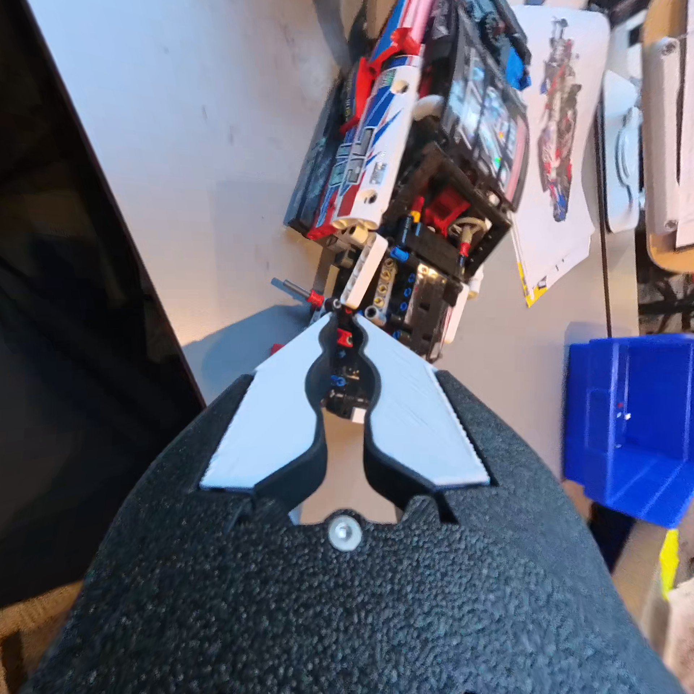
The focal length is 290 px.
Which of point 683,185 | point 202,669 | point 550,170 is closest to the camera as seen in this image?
point 202,669

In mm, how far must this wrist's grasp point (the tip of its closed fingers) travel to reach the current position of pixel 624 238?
626

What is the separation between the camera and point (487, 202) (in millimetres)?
158

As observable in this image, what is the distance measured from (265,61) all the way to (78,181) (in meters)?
0.18

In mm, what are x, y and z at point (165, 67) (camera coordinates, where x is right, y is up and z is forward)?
(-81, 125, 131)

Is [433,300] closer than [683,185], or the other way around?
[433,300]

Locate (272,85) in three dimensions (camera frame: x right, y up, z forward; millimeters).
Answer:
(-40, 141, 157)

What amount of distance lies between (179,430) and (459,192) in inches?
9.76

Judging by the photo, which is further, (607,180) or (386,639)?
(607,180)

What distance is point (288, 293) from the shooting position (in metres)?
0.17

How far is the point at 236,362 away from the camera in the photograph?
6.05 inches

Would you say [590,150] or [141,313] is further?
[590,150]

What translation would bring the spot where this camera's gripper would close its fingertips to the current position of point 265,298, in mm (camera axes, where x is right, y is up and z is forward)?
(-45, 13, 9)

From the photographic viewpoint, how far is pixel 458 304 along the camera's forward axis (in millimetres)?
183

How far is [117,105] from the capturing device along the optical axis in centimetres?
12.2

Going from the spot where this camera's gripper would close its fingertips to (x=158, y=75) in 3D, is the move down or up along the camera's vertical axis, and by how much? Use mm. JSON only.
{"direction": "up", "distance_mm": 107}

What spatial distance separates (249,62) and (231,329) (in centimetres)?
13.8

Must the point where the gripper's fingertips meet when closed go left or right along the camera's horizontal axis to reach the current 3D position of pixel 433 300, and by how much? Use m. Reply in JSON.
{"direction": "right", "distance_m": 0.049}

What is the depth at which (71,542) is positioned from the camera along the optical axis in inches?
7.22

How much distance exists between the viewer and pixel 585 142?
1.195ft

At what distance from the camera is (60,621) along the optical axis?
0.63m

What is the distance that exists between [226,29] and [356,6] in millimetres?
97

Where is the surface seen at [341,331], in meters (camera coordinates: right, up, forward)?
(-0.003, 0.008, 0.158)

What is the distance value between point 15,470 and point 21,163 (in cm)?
20.0

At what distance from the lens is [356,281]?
5.80 inches

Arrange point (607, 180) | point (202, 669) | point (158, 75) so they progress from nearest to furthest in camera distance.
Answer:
point (202, 669)
point (158, 75)
point (607, 180)

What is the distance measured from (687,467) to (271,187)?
0.71 m
